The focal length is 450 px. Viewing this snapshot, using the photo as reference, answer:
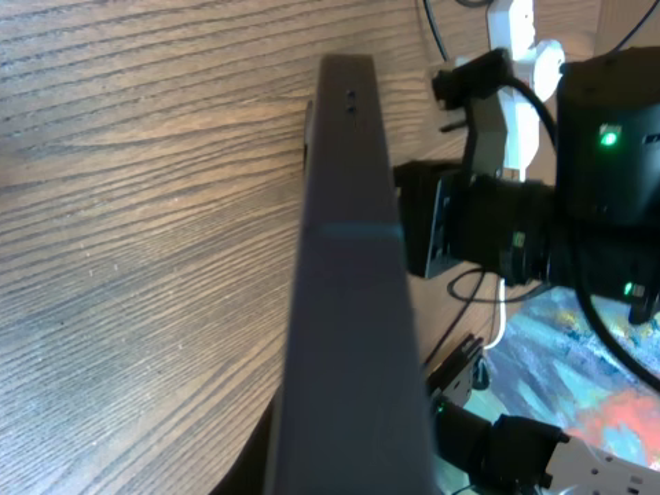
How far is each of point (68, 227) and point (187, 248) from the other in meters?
0.068

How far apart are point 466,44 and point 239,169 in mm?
297

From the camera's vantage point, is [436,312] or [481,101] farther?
[436,312]

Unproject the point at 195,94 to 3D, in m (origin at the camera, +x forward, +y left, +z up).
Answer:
(0.244, 0.075, 0.085)

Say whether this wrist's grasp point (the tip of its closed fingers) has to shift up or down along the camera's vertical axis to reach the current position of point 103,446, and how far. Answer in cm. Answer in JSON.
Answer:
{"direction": "down", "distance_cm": 8.1}

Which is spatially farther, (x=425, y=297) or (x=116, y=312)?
(x=425, y=297)

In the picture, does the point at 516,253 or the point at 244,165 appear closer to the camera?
the point at 516,253

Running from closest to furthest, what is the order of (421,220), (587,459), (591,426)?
(421,220), (587,459), (591,426)

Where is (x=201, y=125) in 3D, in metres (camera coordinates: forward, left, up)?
(0.251, 0.073, 0.069)

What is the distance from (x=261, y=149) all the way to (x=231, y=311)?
0.110 metres

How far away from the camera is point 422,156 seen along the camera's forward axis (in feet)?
1.423

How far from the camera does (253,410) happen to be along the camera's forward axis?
33.9cm

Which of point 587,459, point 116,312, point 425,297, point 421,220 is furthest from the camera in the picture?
point 425,297

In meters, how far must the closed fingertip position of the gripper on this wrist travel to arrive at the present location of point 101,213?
0.174

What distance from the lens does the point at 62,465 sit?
0.234 meters

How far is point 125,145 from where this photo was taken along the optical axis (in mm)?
222

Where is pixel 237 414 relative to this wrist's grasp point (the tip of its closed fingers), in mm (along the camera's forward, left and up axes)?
(231, 64, -89)

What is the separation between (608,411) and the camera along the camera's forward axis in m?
0.992

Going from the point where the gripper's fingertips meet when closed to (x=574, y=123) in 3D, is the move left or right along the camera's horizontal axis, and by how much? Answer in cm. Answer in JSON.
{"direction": "right", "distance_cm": 10.9}

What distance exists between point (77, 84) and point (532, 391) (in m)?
1.158

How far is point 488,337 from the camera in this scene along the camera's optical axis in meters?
0.697

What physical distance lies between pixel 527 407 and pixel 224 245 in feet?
3.525

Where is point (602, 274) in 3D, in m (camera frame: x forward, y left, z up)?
(0.230, -0.137, -0.014)

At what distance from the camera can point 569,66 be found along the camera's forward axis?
20.8 cm

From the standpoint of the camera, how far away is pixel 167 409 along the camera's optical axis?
10.93 inches

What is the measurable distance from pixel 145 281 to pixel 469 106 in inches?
8.41

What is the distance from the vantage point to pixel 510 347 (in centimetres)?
109.3
